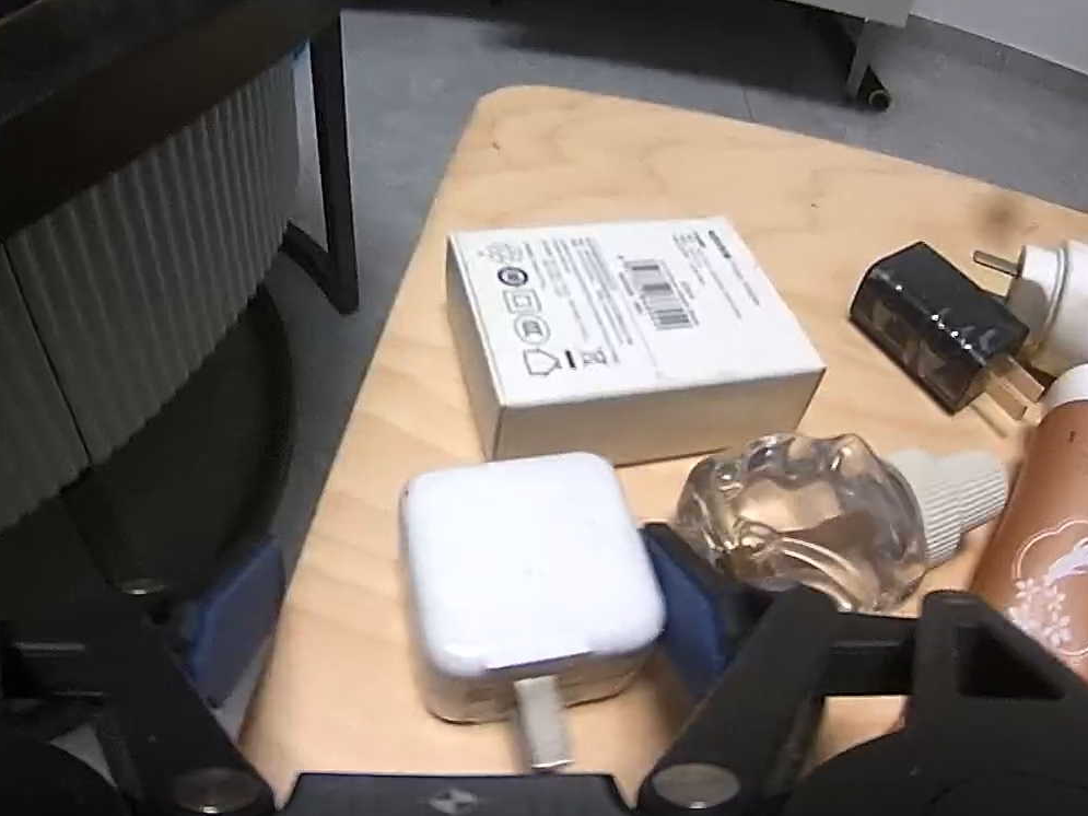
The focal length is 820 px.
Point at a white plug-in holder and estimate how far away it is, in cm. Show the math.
Pixel: (537, 598)
Edges: (414, 628), (661, 596)
Apparent size = √((661 - 414)² + (628 - 596)²) = 249 px
Real size ≈ 4.2 cm
Distance from the camera = focal length · real size / apparent size = 820 · 4.2 / 249 = 13.8 cm
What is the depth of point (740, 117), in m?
1.12
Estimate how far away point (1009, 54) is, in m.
1.37
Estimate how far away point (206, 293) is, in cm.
38.1
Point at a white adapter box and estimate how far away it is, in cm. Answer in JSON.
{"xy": [628, 341], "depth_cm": 17.5}
